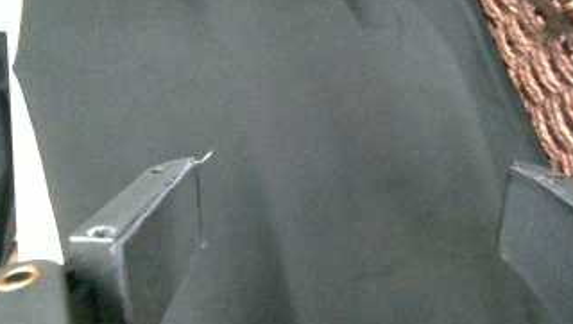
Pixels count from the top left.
From the viewpoint of this shot, is the spot at 493,315 under 30 cm away? Write 1 for yes and 0 for no.
Answer: 1
What is the depth value of the spot at 228,54? Reply in plain English.
Answer: Its depth is about 17.2 cm.
How far off is the spot at 131,38 from whoever took this picture? Reply in plain English.
Answer: Looks like 17.9 cm.
Which is the far one, the spot at 527,201 or the spot at 453,90? Reply in plain English.
Answer: The spot at 453,90 is farther.
From where this photo was taken, how far away is the spot at 56,111? Reply in plain English.
Answer: It's about 17.2 cm away.
the depth at the spot at 160,8? Reply in plain English.
Answer: Somewhere near 18.3 cm.
